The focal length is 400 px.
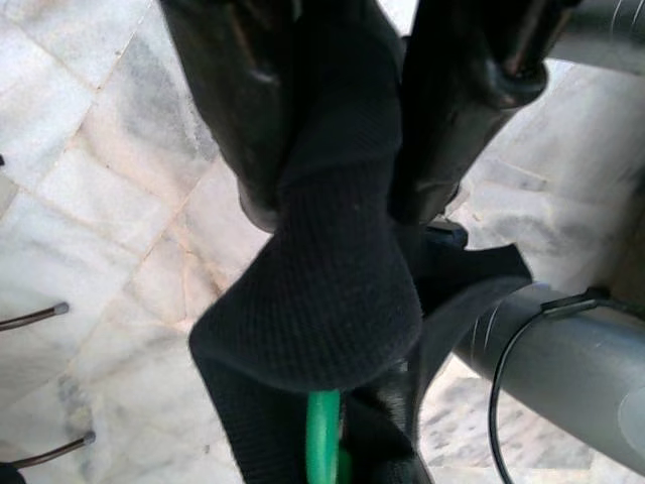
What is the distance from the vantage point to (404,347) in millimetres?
61

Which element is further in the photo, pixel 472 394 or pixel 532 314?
pixel 472 394

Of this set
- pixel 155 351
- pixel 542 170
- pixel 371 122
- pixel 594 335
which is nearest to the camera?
pixel 371 122

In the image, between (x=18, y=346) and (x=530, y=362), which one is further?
(x=18, y=346)

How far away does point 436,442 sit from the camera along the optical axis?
1080 mm

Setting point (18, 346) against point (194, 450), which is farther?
point (194, 450)

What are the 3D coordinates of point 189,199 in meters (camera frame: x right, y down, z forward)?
(-0.280, -0.105, 0.858)

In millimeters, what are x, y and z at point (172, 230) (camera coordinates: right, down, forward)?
(-324, -40, 879)

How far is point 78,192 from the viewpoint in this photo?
84.3cm

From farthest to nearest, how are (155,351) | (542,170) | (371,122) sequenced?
(155,351)
(542,170)
(371,122)

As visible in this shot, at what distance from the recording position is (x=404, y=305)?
0.200 feet

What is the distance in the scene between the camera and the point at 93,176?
833mm

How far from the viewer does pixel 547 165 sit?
838 mm

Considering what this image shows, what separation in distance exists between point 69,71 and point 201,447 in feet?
3.209

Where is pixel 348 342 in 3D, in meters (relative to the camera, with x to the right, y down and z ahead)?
(0.004, 0.013, 0.056)

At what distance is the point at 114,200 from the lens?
851 millimetres

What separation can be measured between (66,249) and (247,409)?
98.0cm

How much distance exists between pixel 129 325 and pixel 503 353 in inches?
35.76

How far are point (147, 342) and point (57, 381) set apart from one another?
269mm

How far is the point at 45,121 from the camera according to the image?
79.2cm

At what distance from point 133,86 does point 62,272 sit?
449 mm

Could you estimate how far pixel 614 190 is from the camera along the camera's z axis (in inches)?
33.85

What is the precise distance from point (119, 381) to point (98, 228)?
415 mm
